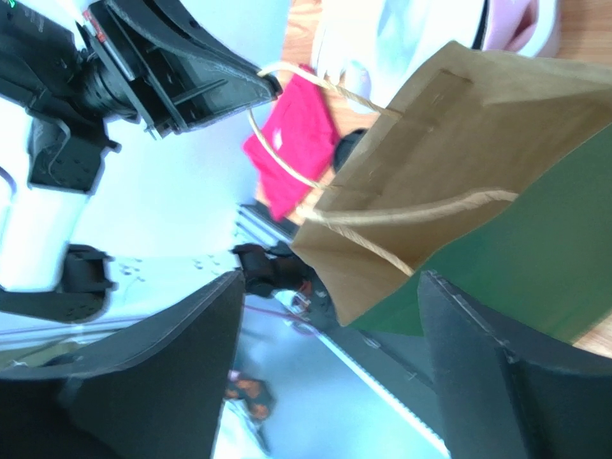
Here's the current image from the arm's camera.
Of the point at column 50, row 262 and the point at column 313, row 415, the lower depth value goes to the point at column 50, row 262.
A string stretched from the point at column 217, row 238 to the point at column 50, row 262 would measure 58 cm.
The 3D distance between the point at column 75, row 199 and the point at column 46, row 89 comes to 12 cm.
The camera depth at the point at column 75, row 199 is 42 cm.
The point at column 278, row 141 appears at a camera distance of 85 cm.
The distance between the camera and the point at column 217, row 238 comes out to 106 cm.
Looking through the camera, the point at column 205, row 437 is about 10 cm away.
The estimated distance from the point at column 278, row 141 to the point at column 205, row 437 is 79 cm.
